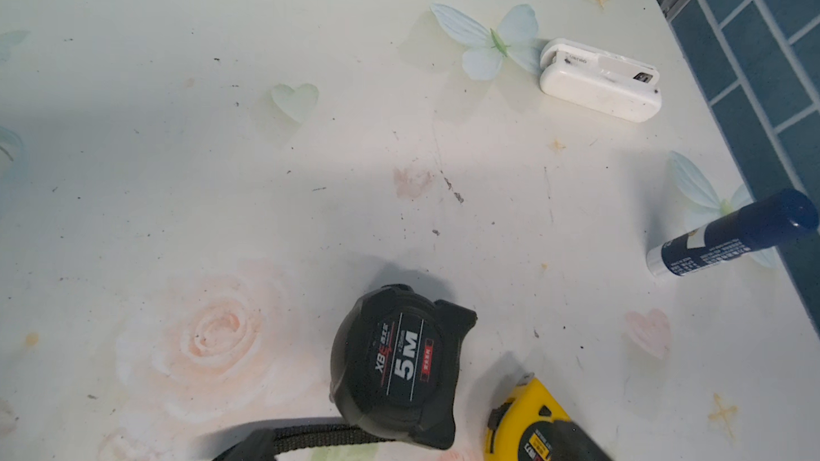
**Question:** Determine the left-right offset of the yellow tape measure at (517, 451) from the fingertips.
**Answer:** Right: 58 mm.

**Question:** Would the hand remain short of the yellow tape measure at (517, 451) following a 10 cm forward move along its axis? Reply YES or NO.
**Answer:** NO.

